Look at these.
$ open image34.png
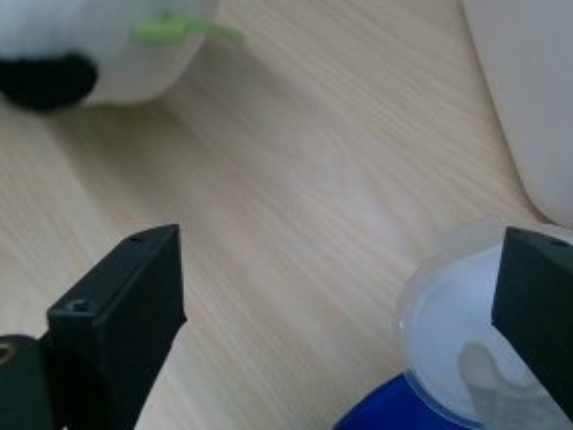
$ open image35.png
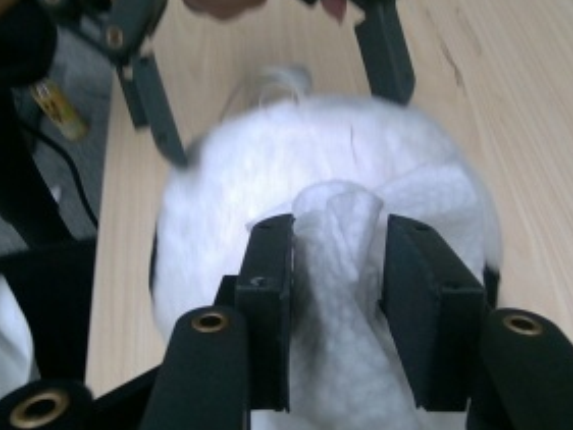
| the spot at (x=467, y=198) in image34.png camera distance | 24.4 cm |
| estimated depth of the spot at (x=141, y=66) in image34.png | 18.7 cm |
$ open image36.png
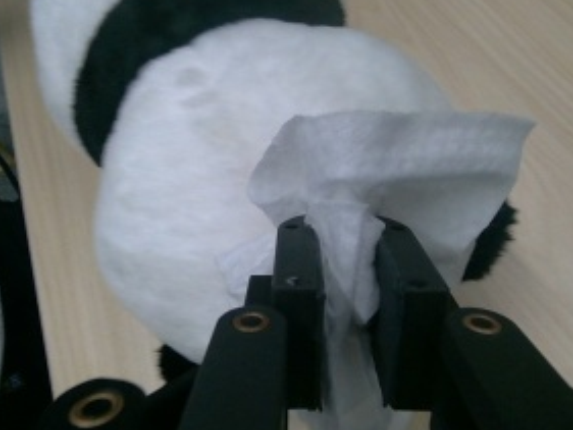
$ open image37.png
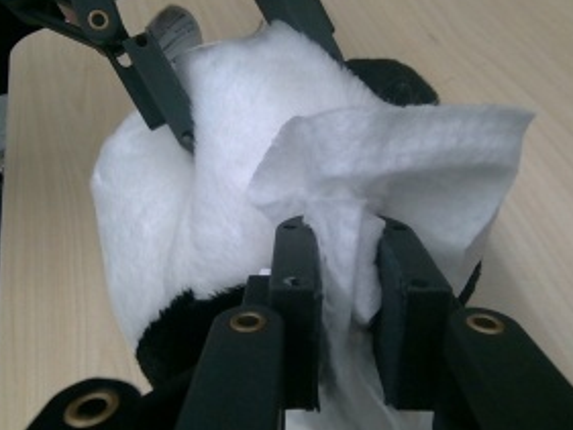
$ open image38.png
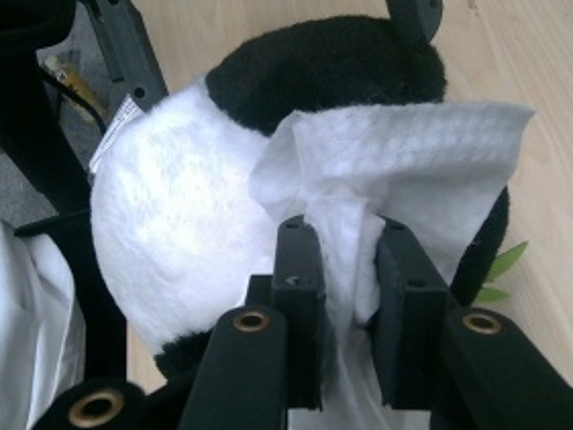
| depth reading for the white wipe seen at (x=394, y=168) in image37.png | 9.9 cm |
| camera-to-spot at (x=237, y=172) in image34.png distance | 26.1 cm |
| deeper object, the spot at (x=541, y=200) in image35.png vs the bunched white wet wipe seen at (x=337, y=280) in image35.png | the spot at (x=541, y=200) in image35.png |
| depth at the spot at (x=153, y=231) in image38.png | 12.9 cm |
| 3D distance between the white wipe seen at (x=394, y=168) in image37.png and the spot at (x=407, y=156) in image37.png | 0.4 cm |
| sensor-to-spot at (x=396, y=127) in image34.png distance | 27.8 cm |
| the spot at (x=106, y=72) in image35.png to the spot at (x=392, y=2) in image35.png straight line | 133.8 cm |
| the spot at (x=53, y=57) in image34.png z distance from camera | 16.4 cm |
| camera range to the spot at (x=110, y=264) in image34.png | 8.1 cm |
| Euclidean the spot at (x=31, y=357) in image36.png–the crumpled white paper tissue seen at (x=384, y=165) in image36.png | 34.4 cm |
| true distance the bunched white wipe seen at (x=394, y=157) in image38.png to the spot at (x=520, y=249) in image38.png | 17.4 cm |
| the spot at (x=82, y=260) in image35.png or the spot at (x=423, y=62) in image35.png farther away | the spot at (x=82, y=260) in image35.png |
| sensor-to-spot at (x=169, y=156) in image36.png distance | 13.5 cm |
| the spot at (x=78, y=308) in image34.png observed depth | 6.8 cm |
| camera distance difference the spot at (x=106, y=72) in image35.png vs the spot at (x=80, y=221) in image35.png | 24.8 cm |
